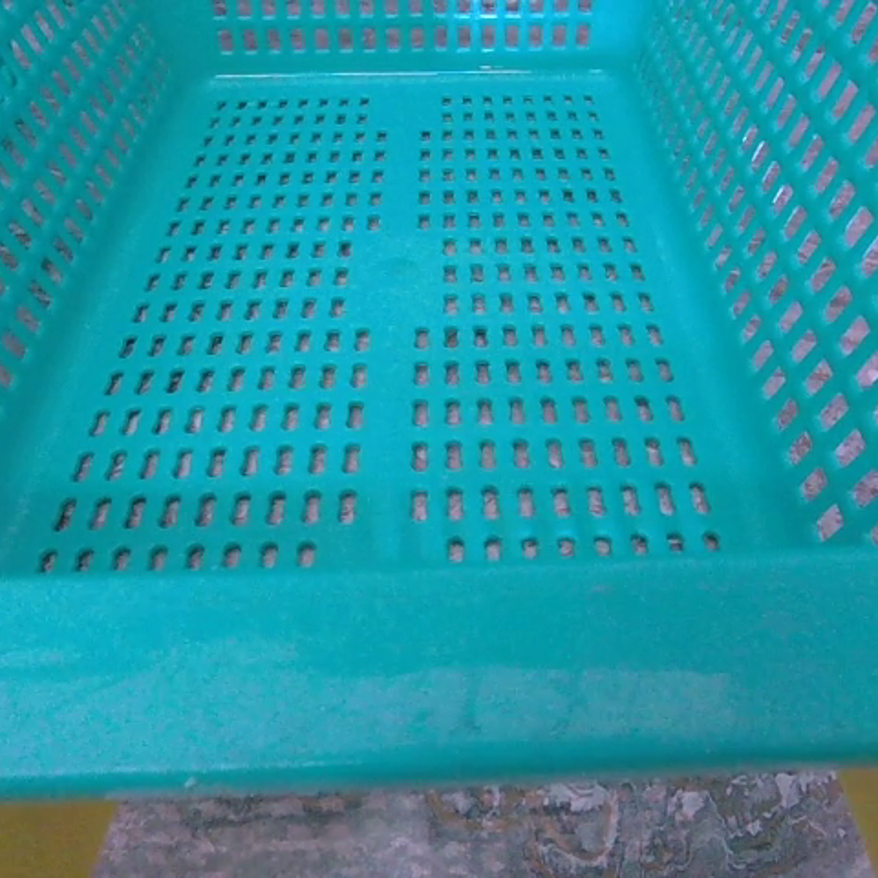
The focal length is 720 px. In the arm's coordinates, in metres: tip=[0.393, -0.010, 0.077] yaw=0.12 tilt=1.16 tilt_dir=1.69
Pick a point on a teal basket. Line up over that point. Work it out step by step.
Teal basket: pixel (410, 392)
Going straight down, the gripper lands at: (479, 825)
Error right in the image ~ -0.019 m
Error up in the image ~ 0.112 m
Image right, in the arm's axes = (cos(yaw), sin(yaw)) = (cos(0.12), sin(0.12)) = (0.993, 0.120)
Image up, in the arm's axes = (-sin(yaw), cos(yaw)) = (-0.120, 0.993)
Move = error right * image right + error up * image up = -0.019 * (0.993, 0.120) + 0.112 * (-0.120, 0.993) = (-0.032, 0.109) m
Target = tip + move = (0.393, -0.010) + (-0.032, 0.109) = (0.361, 0.099) m
Distance to move = sqrt((-0.032)**2 + 0.109**2) = 0.114 m
Lined up to begin with (within 0.02 m)? 0.114 >= 0.02, so no
